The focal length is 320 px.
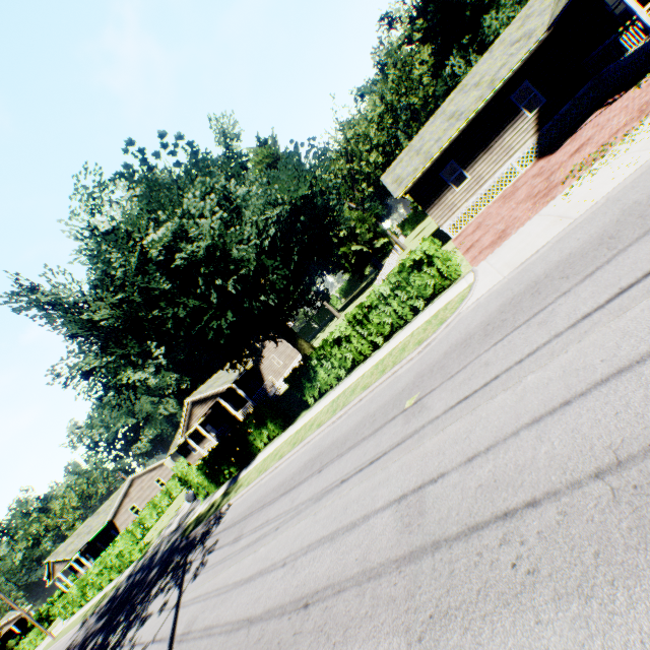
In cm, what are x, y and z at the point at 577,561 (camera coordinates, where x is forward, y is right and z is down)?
(297, 230, 216)

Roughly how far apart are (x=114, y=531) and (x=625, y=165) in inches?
2436

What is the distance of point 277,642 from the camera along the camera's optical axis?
5.45 metres

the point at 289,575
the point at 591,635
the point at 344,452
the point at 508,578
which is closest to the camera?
the point at 591,635

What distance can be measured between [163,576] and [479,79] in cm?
3200

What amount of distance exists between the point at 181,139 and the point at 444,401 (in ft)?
43.1

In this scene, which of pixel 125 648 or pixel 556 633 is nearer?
pixel 556 633

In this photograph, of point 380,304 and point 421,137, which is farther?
point 421,137

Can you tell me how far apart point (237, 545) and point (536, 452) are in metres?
10.0

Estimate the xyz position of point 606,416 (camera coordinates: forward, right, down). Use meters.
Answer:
(3.77, 3.27, 1.07)

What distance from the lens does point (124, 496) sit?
153 feet

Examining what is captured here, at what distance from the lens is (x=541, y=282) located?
736cm

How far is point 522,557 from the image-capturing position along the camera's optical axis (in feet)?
11.0

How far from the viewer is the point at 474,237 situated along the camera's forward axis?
16.5 m

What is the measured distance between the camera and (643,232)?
579cm

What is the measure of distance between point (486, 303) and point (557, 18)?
51.5ft

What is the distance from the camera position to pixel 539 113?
1791 cm

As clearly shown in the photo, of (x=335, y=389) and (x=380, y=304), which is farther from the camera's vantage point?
(x=335, y=389)

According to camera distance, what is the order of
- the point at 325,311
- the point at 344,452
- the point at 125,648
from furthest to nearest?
the point at 325,311, the point at 125,648, the point at 344,452

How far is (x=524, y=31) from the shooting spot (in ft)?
58.9

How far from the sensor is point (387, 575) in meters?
4.64

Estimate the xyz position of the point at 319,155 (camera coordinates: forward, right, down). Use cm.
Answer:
(1179, -20, -613)

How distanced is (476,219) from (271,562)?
778 inches
